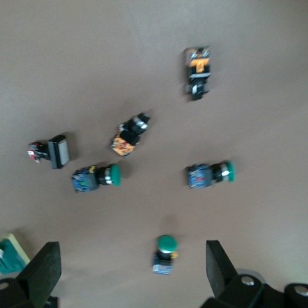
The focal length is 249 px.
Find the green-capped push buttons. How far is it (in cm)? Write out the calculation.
Pixel: (209, 173)
Edge pixels: (187, 177), (235, 172)
Apparent size = sqrt((235 - 187)**2 + (177 - 172)**2) = 48 px
Actual size ~ 8.3 cm
Depth = focal length * actual size / apparent size = 249 * 8.3 / 48 = 43.1 cm
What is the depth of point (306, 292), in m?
0.092
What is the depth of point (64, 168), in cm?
44.4
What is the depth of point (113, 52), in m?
0.376
